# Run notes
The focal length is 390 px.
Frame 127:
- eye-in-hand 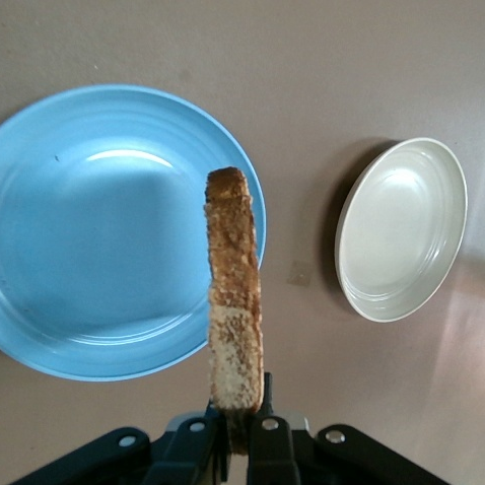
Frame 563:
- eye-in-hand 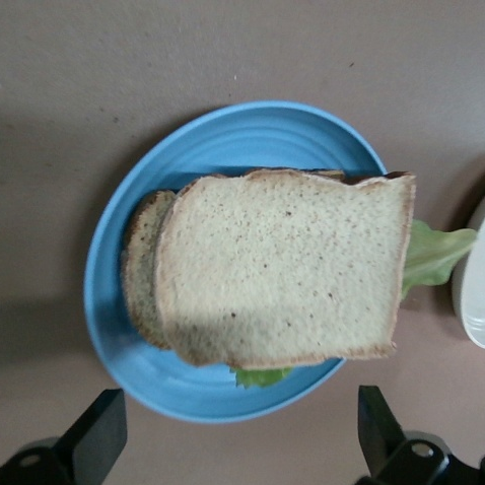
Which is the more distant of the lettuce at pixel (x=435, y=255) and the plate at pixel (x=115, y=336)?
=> I'd go with the lettuce.
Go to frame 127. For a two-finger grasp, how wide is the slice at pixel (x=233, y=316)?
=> The slice at pixel (x=233, y=316): about 16 mm.
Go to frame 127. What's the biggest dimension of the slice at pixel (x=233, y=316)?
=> Around 96 mm, longest side.
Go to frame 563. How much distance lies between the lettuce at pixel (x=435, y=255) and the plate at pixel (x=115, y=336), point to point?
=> 228 mm or so.
